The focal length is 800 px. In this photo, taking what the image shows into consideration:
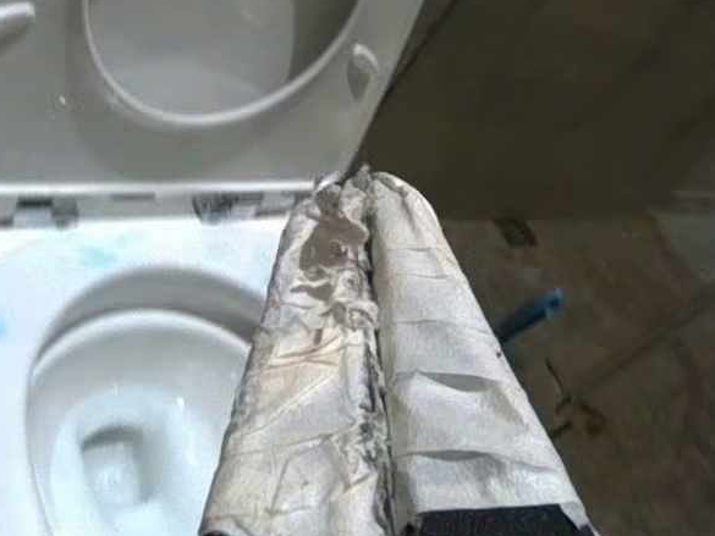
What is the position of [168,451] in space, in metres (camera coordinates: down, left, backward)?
(0.179, 0.185, -0.767)

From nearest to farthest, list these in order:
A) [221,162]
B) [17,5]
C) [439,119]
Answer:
[17,5], [221,162], [439,119]

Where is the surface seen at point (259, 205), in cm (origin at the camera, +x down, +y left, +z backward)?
(-5.9, 9.3, -74.8)

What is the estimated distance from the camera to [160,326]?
2.341ft

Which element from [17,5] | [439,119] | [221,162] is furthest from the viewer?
[439,119]

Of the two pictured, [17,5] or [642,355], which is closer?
[17,5]

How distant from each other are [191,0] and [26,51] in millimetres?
129

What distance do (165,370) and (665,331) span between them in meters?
0.51

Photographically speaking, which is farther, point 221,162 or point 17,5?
point 221,162

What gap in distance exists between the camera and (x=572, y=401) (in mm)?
918

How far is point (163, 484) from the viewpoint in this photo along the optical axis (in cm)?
75.3

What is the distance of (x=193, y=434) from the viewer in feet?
2.52

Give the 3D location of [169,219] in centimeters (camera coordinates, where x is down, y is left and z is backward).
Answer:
(-4.4, 16.8, -69.9)

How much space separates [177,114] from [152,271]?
0.444 feet

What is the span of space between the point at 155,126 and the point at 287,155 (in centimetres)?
14.5

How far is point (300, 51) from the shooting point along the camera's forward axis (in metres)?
0.67

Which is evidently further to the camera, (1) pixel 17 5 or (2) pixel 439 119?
(2) pixel 439 119

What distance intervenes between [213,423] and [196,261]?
0.17 m

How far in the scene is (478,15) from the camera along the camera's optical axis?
1046 mm

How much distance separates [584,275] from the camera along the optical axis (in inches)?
36.37

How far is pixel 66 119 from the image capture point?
22.90 inches

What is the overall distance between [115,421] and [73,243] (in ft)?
0.65

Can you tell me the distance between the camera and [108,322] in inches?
26.32
